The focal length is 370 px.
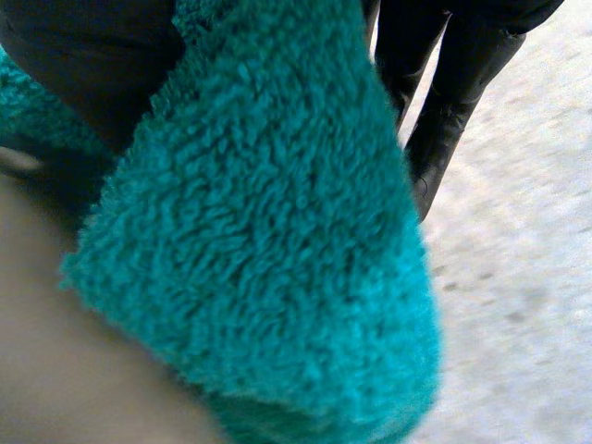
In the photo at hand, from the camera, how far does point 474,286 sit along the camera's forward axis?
1.350 feet

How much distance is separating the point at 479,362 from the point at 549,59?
1.201 feet

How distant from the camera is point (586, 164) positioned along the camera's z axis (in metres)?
0.412

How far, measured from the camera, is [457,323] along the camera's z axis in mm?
409

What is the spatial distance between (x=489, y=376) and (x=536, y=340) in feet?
0.211

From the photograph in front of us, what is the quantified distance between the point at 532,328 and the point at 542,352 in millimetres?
27

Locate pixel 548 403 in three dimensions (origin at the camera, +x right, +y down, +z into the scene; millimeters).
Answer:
(274, 198, 387)

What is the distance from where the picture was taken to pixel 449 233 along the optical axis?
16.64 inches

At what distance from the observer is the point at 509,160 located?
1.392 feet

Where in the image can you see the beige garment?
(64,379)

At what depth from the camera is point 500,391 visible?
39.4 centimetres

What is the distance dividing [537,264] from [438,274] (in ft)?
0.357

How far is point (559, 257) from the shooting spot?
0.404 meters

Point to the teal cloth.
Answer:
(267, 241)

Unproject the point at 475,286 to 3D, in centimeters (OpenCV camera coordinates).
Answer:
(20.8, 7.6, 41.1)

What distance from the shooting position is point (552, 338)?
39.4cm
